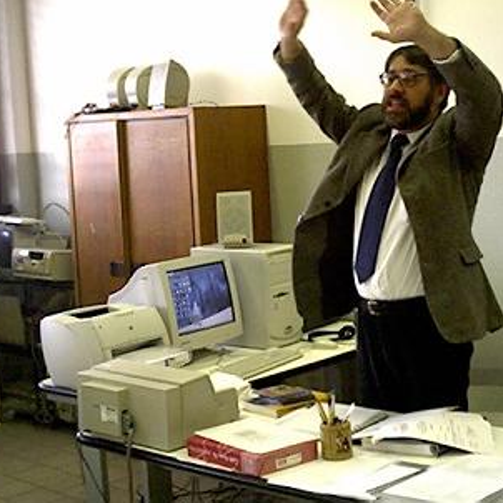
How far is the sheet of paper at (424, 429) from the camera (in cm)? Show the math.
Opposite edges: (355, 435), (493, 446)
Physical size across the view ~ 33.7 cm
Apparent size = sqrt((493 - 355)**2 + (446 - 435)**2) = 138 px
Focal length ~ 1100 px
Distance from the camera = focal length * physical size / apparent size = 1100 * 33.7 / 138 = 268.6 cm
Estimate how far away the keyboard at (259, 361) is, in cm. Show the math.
Opposite edges: (221, 358), (300, 356)
Physical size across the view ~ 27.1 cm
Apparent size = sqrt((300 - 221)**2 + (358 - 356)**2) = 79 px
Distance from the camera = focal length * physical size / apparent size = 1100 * 27.1 / 79 = 377.3 cm
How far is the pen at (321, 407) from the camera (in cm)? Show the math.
Opposite edges: (319, 394), (324, 423)
Physical size across the view ~ 7.3 cm
Apparent size = sqrt((324 - 319)**2 + (423 - 394)**2) = 29 px
Distance from the camera = focal length * physical size / apparent size = 1100 * 7.3 / 29 = 276.9 cm
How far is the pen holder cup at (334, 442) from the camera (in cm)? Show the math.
Opposite edges: (336, 418), (336, 461)
Physical size across the view ~ 10.3 cm
Apparent size = 461 - 418 = 43 px
Distance from the camera = focal length * physical size / apparent size = 1100 * 10.3 / 43 = 263.5 cm
